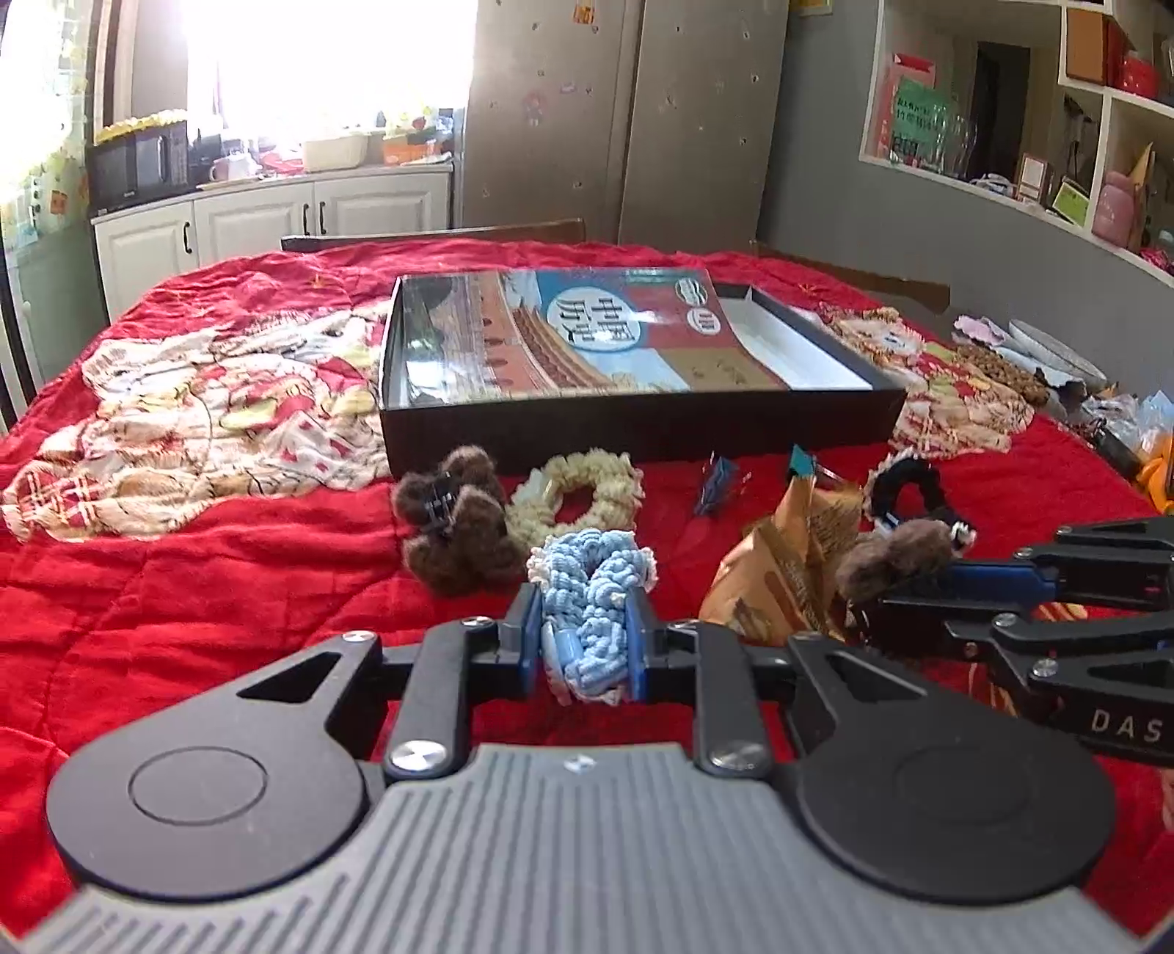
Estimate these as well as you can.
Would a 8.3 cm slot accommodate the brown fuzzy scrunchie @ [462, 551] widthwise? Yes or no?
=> Yes
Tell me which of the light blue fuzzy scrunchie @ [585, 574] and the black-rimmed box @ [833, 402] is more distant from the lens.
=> The black-rimmed box
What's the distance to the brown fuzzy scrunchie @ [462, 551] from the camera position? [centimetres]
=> 19.0 cm
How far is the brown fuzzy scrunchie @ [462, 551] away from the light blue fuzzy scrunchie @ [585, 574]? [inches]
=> 2.1 in
